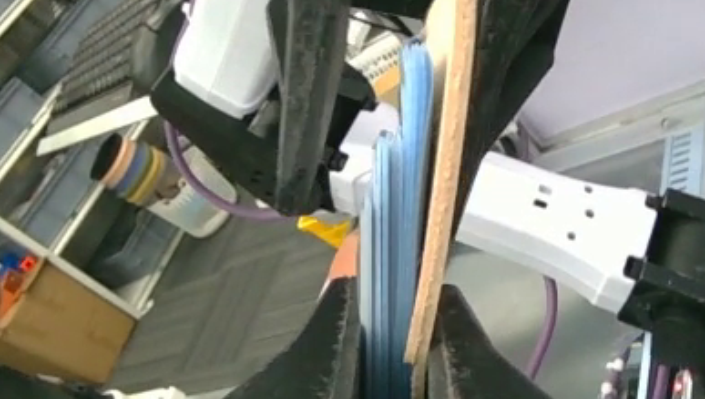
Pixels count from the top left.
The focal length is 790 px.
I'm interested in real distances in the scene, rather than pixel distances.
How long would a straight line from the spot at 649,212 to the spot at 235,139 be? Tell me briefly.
~0.25 meters

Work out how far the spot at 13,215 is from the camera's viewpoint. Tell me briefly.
3.57 meters from the camera.

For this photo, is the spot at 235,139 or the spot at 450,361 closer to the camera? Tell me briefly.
The spot at 450,361, I think.

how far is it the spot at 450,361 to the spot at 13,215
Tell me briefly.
Approximately 3.78 meters.

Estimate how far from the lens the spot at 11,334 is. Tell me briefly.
Roughly 3.33 meters.

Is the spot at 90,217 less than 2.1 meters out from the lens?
No.

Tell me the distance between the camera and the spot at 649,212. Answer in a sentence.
I'd estimate 0.45 meters.

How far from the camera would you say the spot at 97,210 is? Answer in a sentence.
It's about 3.88 meters away.

